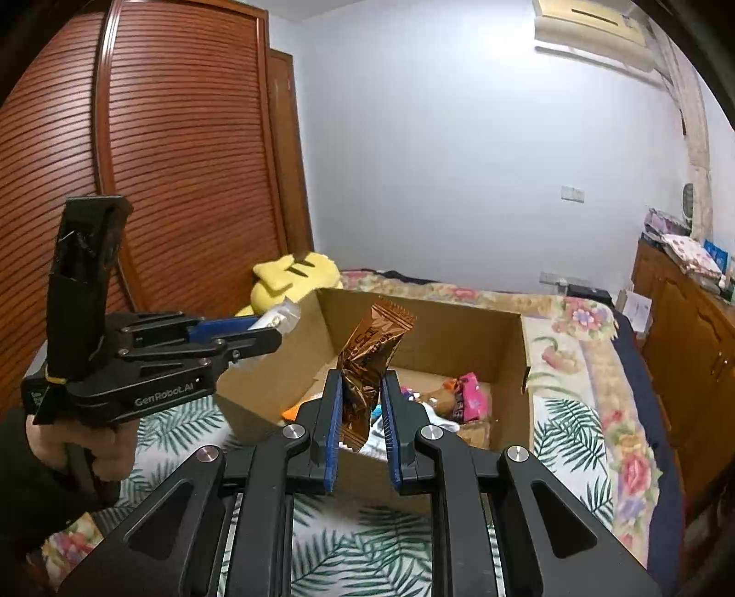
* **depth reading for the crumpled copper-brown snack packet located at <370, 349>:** 11.4 centimetres.
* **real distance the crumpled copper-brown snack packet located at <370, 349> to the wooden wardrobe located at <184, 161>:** 93.3 centimetres.
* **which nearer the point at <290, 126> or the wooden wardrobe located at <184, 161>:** The wooden wardrobe located at <184, 161>.
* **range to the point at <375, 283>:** 131.2 centimetres.
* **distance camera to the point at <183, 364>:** 12.5 centimetres.
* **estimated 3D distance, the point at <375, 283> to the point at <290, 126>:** 144.5 centimetres.
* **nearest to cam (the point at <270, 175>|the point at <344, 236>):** The point at <270, 175>.
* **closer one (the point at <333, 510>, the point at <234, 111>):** The point at <333, 510>.
